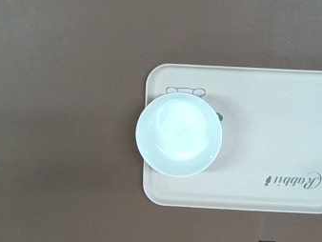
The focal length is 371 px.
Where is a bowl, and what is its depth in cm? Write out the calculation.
Pixel: (178, 136)
Endpoints: (135, 134), (221, 134)
Span in the image = 221 − 135 = 86 px
Real span ≈ 12.0 cm
Depth = focal length × real span ÷ span in the image = 371 × 12.0 ÷ 86 = 51.8 cm
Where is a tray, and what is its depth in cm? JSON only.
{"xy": [294, 125], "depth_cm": 55.6}
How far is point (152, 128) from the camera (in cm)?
54.1
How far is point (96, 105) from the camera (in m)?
0.564
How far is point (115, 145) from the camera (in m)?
0.572
